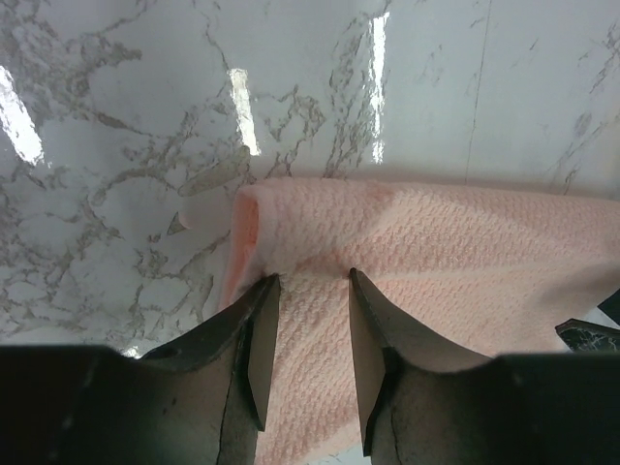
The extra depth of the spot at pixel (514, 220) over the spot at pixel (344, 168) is 0.03 meters.
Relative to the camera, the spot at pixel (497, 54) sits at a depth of 0.15 meters.
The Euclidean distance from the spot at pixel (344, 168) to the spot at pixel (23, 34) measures 0.10 meters.
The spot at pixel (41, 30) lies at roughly 0.09 meters from the camera.
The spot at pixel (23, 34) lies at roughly 0.09 meters from the camera.
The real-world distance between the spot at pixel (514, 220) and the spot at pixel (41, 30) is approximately 0.19 meters.
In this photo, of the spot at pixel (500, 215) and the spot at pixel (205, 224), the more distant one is the spot at pixel (500, 215).
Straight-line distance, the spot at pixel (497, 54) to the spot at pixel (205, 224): 0.13 meters.
